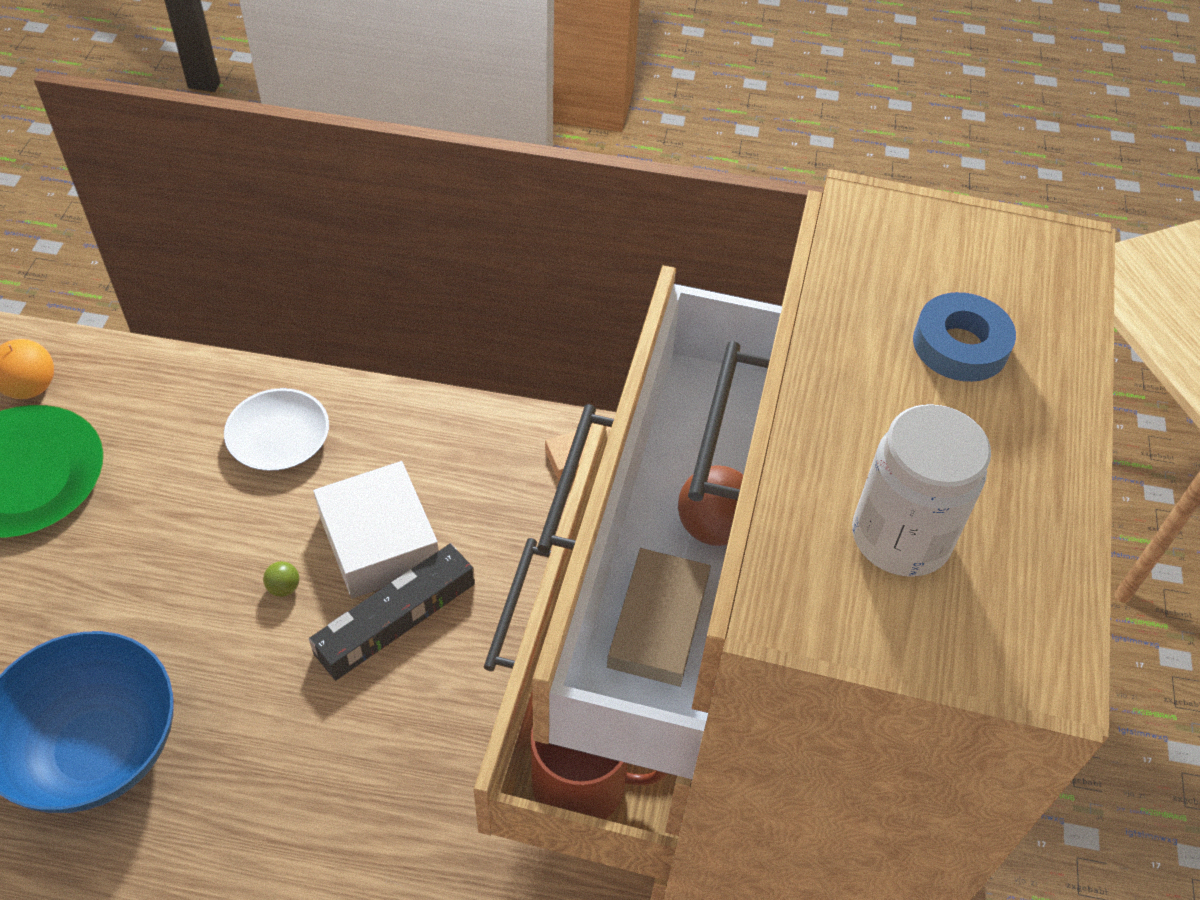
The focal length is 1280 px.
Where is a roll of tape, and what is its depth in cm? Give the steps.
Pixel: (958, 353)
Endpoints: (918, 320), (1010, 353)
Size in the image = √((1010 − 918)² + (353 − 320)²) = 98 px
Actual size ≈ 6.6 cm
Depth = focal length × actual size ÷ size in the image = 1280 × 6.6 ÷ 98 = 86.2 cm
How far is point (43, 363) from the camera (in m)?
1.575
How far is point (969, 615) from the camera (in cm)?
78.6
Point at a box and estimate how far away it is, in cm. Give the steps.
Pixel: (375, 527)
Endpoints: (358, 475), (396, 577)
Size in the image = √((396 − 358)² + (577 − 475)²) = 109 px
Actual size ≈ 13.0 cm
Depth = focal length × actual size ÷ size in the image = 1280 × 13.0 ÷ 109 = 152.7 cm
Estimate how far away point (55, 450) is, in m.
1.554
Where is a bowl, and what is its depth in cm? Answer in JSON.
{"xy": [81, 721], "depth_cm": 134.7}
